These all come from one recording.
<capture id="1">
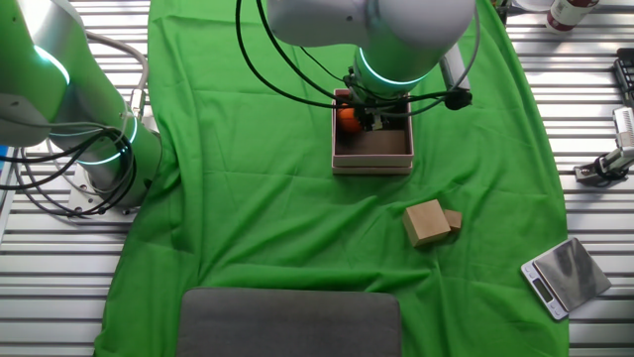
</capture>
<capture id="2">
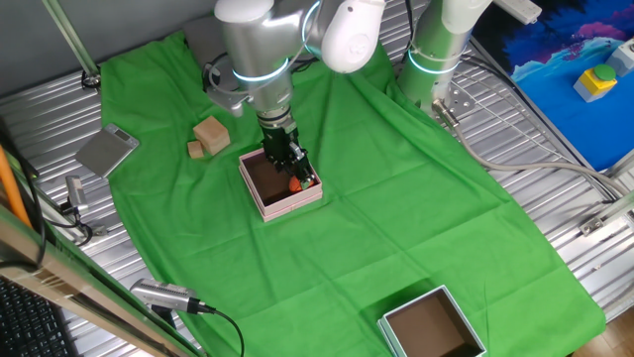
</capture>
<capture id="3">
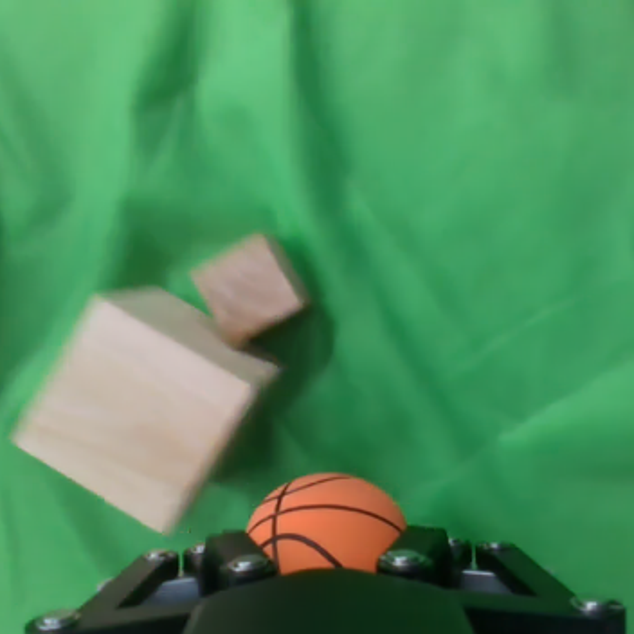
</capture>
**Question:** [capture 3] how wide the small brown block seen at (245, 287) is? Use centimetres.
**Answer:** 3.2 cm.

